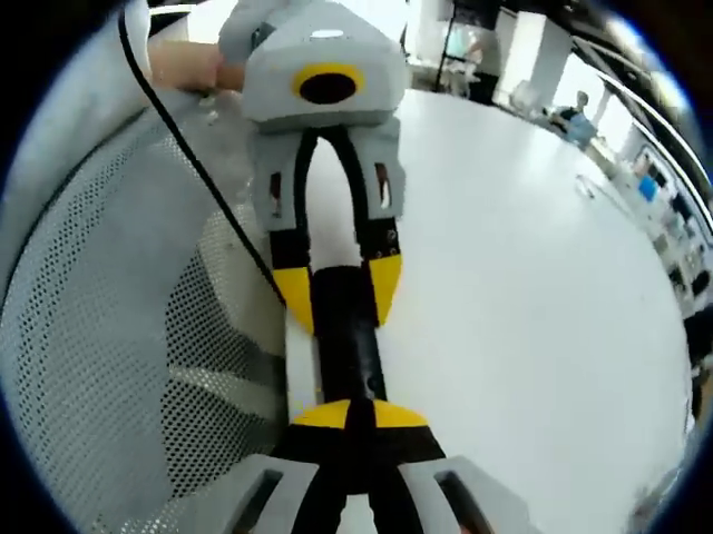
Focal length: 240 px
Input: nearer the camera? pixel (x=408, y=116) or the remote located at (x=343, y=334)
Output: The remote located at (x=343, y=334)
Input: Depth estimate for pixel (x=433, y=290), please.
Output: 17.8 cm
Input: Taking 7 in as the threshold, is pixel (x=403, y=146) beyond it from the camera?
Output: Yes
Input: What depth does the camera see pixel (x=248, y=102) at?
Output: 7.1 cm
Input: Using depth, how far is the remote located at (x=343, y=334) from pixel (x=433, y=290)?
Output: 8.1 cm
